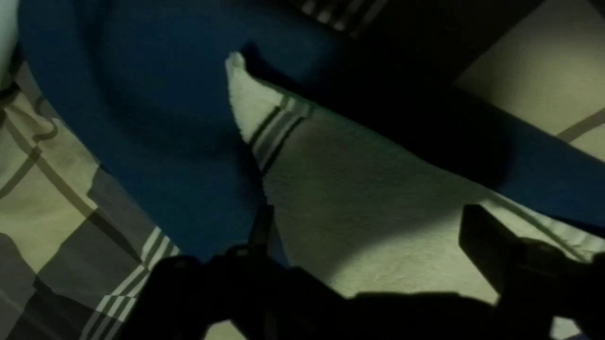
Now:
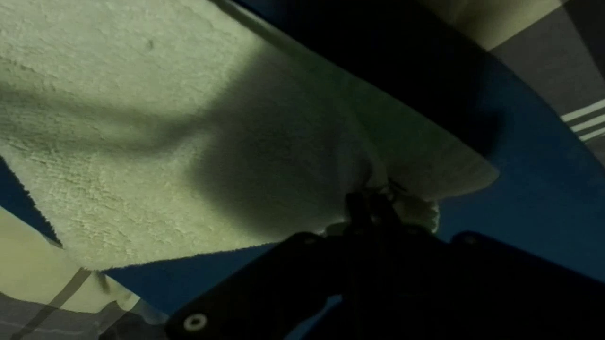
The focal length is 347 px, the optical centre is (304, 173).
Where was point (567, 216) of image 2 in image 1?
out of view
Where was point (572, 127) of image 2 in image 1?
out of view
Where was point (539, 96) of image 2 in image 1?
out of view
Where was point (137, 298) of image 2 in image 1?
out of view
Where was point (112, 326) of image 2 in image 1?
out of view
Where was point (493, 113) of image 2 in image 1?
out of view
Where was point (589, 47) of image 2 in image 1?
out of view
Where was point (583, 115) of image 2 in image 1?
out of view
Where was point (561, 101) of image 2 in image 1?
out of view
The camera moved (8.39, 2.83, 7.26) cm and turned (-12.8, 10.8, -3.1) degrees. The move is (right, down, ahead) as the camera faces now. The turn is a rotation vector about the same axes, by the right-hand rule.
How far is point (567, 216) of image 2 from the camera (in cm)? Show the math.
Match in image 1: out of view, so can't triangulate
Estimated depth ≈ 20.9 cm
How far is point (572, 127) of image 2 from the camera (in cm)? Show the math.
Match in image 1: out of view, so can't triangulate
Estimated depth ≈ 18.7 cm
